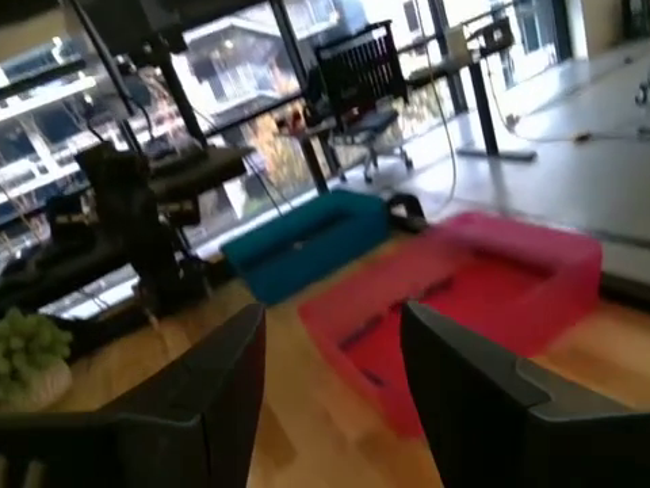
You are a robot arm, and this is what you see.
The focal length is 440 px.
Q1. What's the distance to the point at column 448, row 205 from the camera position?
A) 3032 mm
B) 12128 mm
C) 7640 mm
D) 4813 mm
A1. A)

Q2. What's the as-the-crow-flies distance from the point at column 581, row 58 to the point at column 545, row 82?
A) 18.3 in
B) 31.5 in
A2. B)

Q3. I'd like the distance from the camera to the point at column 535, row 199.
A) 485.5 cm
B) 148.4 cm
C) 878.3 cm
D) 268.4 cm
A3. D)

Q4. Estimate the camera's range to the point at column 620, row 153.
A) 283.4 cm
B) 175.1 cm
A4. A)

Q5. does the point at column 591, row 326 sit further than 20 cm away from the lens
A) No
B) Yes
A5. B)

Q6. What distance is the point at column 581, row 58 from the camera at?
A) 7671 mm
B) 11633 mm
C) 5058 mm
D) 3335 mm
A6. C)

